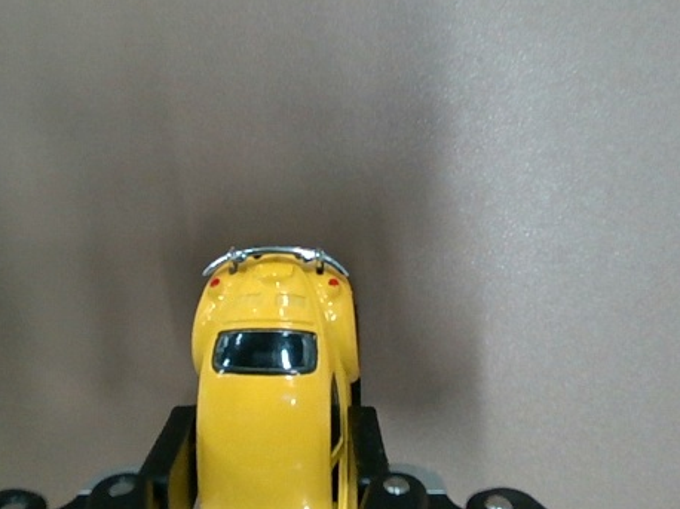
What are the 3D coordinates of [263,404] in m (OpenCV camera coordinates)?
(-0.019, 0.036, 0.142)

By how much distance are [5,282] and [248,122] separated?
9.3 cm

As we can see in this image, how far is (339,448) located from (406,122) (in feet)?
0.29

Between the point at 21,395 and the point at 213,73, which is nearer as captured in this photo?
the point at 213,73

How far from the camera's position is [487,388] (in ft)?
0.57

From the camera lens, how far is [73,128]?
0.17m

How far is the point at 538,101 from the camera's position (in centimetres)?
15.8

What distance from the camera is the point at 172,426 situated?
148 mm

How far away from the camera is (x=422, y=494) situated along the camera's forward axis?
11.8cm

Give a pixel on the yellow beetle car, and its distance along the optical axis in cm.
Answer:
(272, 428), 14.2 cm

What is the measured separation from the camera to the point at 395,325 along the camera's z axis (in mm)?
171

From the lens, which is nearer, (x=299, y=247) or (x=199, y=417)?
(x=199, y=417)

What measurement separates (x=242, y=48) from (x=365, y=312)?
0.08 meters

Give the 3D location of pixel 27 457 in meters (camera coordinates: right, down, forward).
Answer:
(-0.102, 0.066, 0.185)

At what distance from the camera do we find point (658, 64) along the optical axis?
0.15m

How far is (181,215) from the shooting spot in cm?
16.8

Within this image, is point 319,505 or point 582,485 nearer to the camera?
point 319,505

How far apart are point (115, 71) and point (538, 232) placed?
0.426 feet
